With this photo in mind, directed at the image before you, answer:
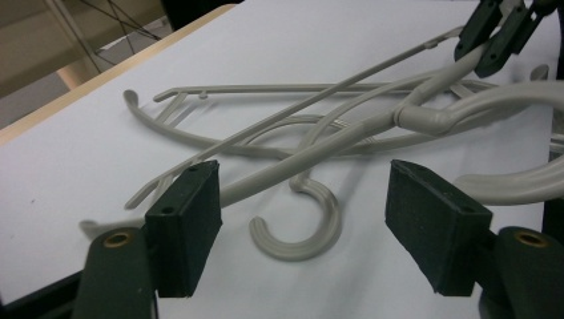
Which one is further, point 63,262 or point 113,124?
point 113,124

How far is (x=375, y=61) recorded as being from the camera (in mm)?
346

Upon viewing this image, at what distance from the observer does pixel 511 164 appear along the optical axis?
21.5cm

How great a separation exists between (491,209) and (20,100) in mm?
2522

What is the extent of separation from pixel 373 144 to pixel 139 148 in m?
0.23

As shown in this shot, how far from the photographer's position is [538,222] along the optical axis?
7.11 inches

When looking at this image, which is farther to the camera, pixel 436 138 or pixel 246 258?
pixel 436 138

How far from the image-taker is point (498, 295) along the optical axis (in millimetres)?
61

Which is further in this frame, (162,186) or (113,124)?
(113,124)

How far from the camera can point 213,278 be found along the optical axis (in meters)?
0.19

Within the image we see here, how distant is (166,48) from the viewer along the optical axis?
1.552 feet

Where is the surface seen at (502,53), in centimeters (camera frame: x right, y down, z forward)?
(13.8, -6.6, 17.9)

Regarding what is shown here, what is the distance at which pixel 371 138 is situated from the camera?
24.3 cm

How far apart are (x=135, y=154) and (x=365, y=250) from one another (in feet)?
0.77

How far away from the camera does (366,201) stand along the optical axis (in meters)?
0.21

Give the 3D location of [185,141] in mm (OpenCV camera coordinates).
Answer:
(-96, -18, 286)

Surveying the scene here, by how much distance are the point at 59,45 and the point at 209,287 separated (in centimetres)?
168.8

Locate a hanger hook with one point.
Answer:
(319, 245)
